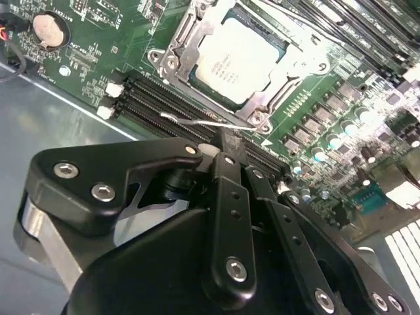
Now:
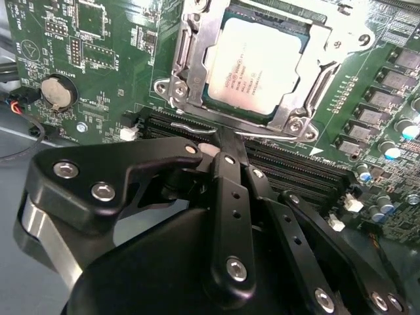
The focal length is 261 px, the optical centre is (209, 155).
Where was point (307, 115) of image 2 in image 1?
[268, 112]
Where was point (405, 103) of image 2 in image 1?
[337, 121]
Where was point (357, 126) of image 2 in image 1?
[301, 130]
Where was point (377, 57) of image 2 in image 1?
[327, 82]
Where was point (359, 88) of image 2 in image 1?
[310, 102]
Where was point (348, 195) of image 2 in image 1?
[281, 182]
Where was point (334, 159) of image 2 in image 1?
[278, 152]
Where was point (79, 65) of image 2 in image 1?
[79, 11]
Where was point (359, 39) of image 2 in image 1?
[319, 65]
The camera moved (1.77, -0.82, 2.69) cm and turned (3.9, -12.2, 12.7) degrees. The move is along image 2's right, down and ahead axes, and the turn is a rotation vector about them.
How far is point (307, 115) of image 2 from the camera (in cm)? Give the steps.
In image 1: (268, 112)
Lens distortion: small
Without the rotation = (268, 112) rotated by (-3.9, 12.2, -12.7) degrees = (319, 109)
Disparity in x = 319 - 307 = 12 px
Pixels from centre = 319 - 209 = 110 px
Depth = (focal length × move right - pixels from centre × move ahead) / disparity = (261 × 1.77 - 110 × 2.69) / 12 = (461.97 - 295.9) / 12 = 166.07 / 12 = 13.8 cm
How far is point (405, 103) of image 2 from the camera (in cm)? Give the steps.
In image 1: (337, 121)
Lens distortion: small
Without the rotation = (337, 121) rotated by (-3.9, 12.2, -12.7) degrees = (402, 98)
Disparity in y = 98 - 103 = -5 px, too small to triangulate
Depth by eye ≈ 14.0 cm
